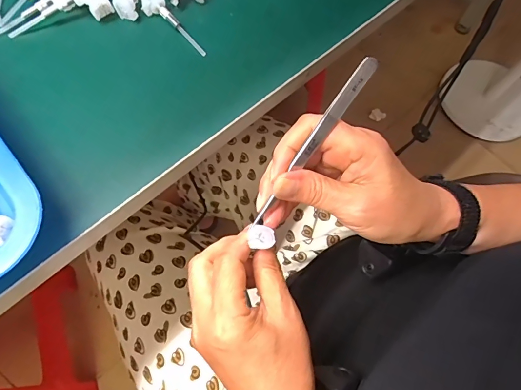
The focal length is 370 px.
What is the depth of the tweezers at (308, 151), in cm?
23.7
